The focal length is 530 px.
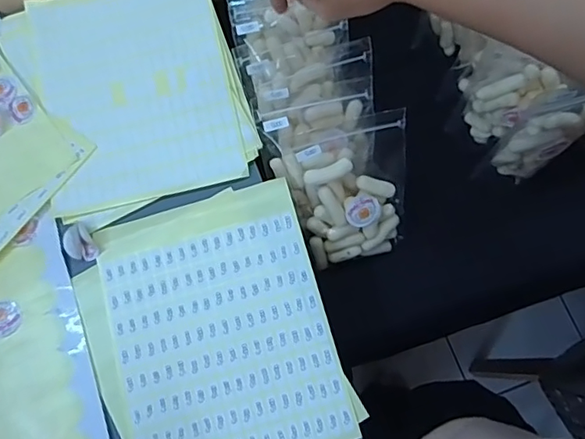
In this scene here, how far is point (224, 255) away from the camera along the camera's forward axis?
16.77 inches

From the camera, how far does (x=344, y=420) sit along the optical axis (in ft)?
1.27

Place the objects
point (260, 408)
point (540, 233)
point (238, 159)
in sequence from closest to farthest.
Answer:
1. point (260, 408)
2. point (238, 159)
3. point (540, 233)

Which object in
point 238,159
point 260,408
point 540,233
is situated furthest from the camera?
point 540,233

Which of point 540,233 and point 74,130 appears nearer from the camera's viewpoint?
point 74,130

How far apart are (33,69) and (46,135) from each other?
67 mm

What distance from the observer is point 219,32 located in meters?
0.48

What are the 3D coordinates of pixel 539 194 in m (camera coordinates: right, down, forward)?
(0.241, -0.024, 0.515)

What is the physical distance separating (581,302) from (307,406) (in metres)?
1.14

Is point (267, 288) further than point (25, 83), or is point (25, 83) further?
point (25, 83)

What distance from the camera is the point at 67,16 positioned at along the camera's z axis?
485mm

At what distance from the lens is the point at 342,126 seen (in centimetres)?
45.8

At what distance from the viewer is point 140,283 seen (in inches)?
16.63

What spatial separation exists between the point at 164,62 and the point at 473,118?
0.29m

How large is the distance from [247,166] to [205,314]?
12.5cm

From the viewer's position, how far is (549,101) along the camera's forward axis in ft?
1.19

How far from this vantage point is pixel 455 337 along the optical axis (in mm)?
1280

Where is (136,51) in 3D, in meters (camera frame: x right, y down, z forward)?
(-0.142, -0.153, 0.480)

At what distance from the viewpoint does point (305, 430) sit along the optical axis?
38.6 cm

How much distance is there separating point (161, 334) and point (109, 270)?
67mm

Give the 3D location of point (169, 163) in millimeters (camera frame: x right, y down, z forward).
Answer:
(-104, -47, 448)

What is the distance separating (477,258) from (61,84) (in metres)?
0.43

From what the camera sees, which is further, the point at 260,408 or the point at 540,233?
the point at 540,233
